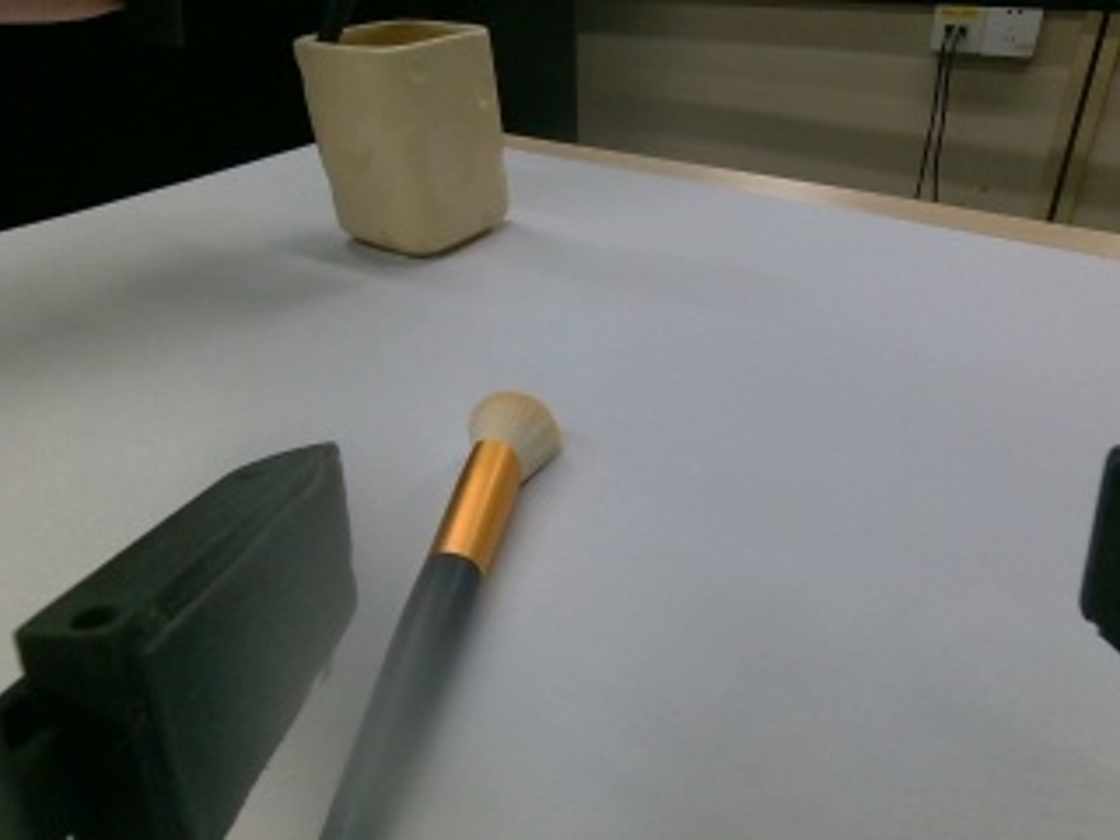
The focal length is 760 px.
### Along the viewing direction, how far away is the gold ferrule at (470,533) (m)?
0.216 m.

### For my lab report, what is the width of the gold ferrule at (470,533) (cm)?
Maybe 1.7 cm.

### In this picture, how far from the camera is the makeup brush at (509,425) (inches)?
Estimated at 9.8 in.

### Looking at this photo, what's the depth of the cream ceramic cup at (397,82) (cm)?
Estimated at 36.6 cm.

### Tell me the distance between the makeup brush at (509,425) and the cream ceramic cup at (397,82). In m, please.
Roughly 0.216 m.

